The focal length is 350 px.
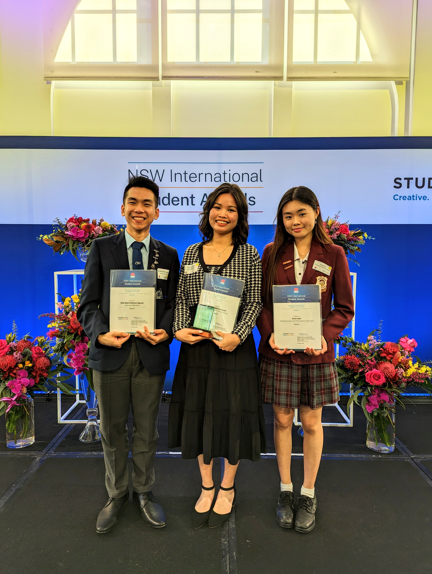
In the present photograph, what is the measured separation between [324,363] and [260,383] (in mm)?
338

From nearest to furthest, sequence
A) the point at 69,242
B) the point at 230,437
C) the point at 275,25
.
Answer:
the point at 230,437 < the point at 69,242 < the point at 275,25

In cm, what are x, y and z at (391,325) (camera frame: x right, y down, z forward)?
(180, 40, 360)

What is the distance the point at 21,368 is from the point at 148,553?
1.61m

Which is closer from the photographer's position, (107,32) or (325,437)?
(325,437)

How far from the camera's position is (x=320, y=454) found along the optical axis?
1821 millimetres

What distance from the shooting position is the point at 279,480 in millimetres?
2250

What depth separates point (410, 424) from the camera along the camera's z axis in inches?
121

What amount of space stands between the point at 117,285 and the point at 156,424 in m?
0.85

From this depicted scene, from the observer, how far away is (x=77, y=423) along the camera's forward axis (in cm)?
306

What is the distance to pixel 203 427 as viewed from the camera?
169cm

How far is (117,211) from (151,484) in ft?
8.19

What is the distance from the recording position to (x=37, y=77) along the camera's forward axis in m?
3.57

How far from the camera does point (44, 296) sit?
355 centimetres

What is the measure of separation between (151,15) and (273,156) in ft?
5.83

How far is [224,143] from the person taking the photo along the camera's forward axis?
3.40 metres

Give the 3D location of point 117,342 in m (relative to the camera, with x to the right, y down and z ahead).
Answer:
(-0.46, 0.26, 1.63)

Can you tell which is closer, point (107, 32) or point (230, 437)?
point (230, 437)

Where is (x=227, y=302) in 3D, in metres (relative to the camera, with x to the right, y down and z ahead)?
(0.05, 0.07, 1.59)

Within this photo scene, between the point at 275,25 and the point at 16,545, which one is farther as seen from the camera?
the point at 275,25

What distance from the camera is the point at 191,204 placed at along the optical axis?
3.49 meters

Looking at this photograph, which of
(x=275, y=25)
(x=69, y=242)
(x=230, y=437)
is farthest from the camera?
(x=275, y=25)

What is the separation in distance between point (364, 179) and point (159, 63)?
2.30m
